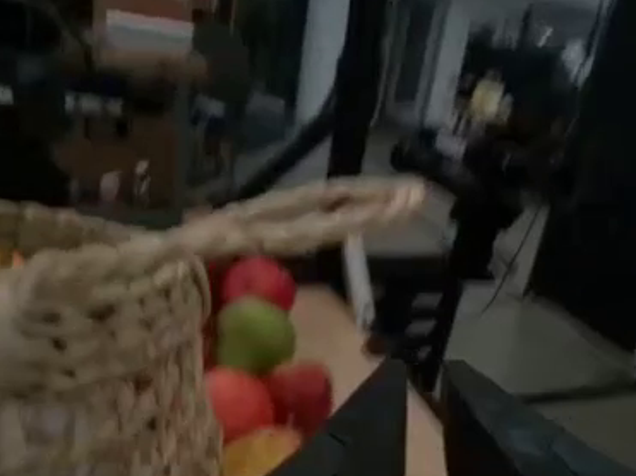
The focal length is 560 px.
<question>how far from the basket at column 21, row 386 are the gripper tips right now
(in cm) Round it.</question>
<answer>12 centimeters</answer>
